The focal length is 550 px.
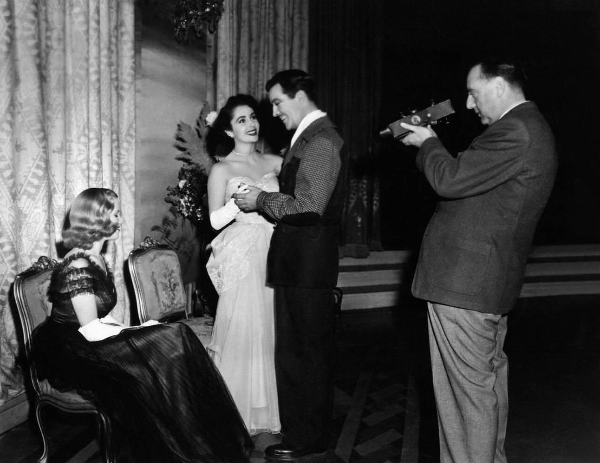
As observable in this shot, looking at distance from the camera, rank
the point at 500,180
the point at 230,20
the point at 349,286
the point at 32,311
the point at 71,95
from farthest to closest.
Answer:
the point at 349,286 → the point at 230,20 → the point at 71,95 → the point at 32,311 → the point at 500,180

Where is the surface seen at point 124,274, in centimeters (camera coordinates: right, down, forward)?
(-115, 28, 359)

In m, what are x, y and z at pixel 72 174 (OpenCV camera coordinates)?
(-1.29, -0.32, 3.14)

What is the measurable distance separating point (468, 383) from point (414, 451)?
87 centimetres

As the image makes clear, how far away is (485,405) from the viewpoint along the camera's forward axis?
2018mm

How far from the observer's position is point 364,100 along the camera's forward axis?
250 inches

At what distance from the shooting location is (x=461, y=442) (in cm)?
209

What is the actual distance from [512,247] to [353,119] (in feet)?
14.8

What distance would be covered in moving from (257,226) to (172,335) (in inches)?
28.7

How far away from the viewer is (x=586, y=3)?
7287 millimetres

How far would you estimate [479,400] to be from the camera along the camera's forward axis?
202 cm

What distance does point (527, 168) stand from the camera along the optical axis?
194cm

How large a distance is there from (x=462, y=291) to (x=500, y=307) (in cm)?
16

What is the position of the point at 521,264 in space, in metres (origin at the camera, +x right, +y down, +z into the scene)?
(0.84, 0.12, 2.08)

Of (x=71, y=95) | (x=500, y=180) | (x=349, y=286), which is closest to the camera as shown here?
(x=500, y=180)

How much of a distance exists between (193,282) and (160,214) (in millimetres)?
646

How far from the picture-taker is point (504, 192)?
1985 mm

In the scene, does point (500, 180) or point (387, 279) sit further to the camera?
point (387, 279)

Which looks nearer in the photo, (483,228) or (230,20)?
(483,228)

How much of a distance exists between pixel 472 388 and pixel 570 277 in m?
5.78

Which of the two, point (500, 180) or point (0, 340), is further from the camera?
point (0, 340)

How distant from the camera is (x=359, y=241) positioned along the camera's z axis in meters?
6.46

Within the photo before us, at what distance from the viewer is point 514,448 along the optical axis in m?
2.79
